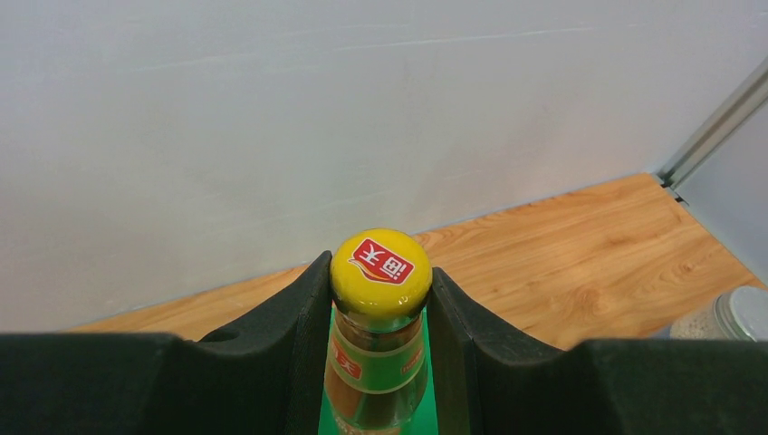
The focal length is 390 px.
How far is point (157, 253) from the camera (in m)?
0.31
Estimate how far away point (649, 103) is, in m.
0.45
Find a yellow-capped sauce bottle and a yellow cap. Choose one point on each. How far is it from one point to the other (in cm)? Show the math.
Yellow-capped sauce bottle: at (377, 373), depth ≈ 14.9 cm
Yellow cap: at (379, 263), depth ≈ 12.2 cm
Offset in the image plane ≈ 4.5 cm
Depth offset = 14.9 − 12.2 = 2.7 cm
Straight-line distance = √(offset in the image plane² + depth offset²) = √(4.5² + 2.7²) = 5.2 cm
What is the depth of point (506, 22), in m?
0.28
